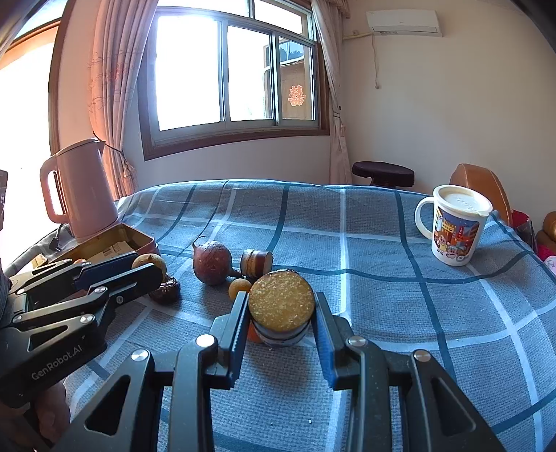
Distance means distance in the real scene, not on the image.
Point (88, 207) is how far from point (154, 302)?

They're about 34.9cm apart.

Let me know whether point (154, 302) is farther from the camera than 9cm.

Yep.

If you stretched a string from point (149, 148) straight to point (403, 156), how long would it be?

Around 228.4cm, point to point.

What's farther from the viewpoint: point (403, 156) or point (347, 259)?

That's point (403, 156).

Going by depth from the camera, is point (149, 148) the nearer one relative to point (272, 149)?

Yep.

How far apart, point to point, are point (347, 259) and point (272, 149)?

approx 160.6cm

